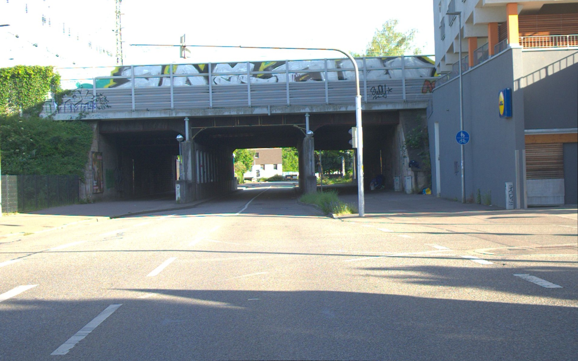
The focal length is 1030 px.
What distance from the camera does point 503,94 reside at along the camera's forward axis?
3898cm

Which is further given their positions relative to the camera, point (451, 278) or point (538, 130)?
point (538, 130)

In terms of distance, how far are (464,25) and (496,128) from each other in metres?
9.23

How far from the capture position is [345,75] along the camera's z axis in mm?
66739

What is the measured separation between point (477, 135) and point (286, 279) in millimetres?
30414

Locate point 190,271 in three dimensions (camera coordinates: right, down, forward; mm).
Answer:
(-1477, 1437, 15688)

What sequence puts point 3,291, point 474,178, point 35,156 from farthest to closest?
point 35,156
point 474,178
point 3,291

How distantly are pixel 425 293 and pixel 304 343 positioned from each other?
141 inches

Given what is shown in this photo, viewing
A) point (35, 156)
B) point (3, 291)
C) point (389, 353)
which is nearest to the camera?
point (389, 353)

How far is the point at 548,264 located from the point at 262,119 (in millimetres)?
53433

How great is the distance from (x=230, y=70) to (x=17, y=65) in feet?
45.3

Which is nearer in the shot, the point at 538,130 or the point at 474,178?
the point at 538,130

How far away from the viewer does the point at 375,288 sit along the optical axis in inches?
513

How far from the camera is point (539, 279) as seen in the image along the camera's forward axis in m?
13.6

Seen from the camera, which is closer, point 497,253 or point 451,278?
point 451,278

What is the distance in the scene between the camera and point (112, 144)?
6934 centimetres

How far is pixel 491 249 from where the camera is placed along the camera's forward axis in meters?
18.9

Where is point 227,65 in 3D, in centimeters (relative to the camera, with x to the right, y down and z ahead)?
(-384, -717, 6683)

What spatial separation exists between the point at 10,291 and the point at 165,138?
64.2 m

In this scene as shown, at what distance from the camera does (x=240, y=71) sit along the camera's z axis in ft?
219

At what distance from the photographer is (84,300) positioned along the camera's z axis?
12559mm

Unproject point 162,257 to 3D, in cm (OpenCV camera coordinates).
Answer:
(-226, 145, 1871)

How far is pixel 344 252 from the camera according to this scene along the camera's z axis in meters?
18.8
